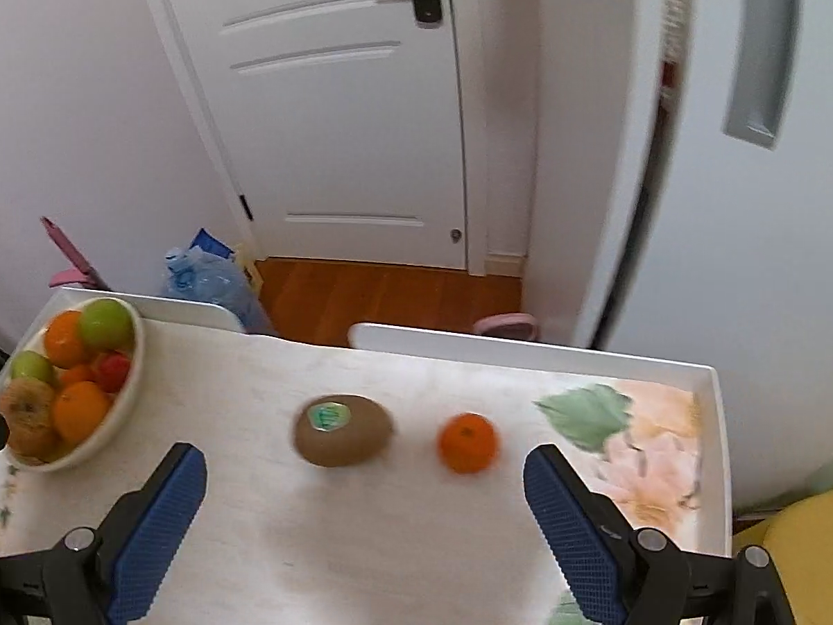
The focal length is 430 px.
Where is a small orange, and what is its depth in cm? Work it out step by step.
Location: (469, 441)
Endpoints: (468, 413), (468, 473)
Size in pixels = 473 - 413 = 60 px
Real size ≈ 3.7 cm
Depth = focal length × real size / size in pixels = 430 × 3.7 / 60 = 26.5 cm
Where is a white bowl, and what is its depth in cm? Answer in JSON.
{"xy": [126, 397], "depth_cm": 30.6}
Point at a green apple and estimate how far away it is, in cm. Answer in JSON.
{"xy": [103, 322], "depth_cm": 33.5}
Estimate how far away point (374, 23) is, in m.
0.814
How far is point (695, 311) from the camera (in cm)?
28.1
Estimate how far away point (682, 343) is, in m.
0.312
